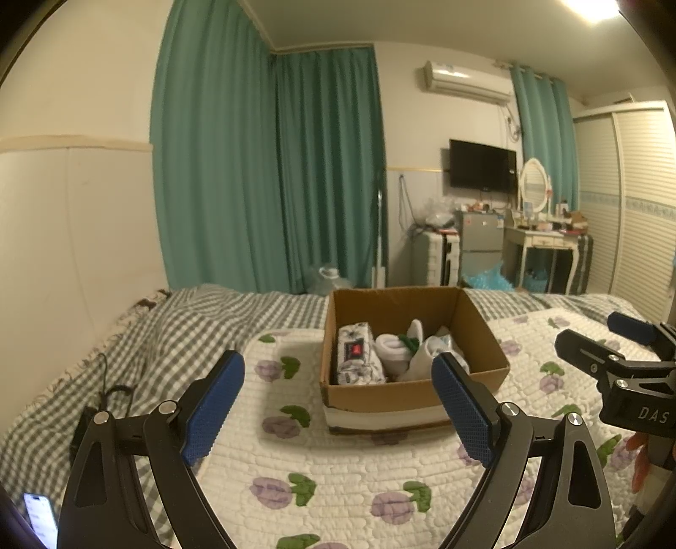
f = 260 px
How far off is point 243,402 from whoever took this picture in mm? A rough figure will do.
roughly 318 mm

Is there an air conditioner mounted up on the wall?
Yes, a white air conditioner is mounted high on the wall.

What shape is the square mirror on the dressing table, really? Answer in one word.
Oval

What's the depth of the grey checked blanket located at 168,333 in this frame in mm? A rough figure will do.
roughly 346 mm

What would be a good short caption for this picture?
Open box on a bed

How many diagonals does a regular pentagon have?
A regular pentagon has five diagonals.

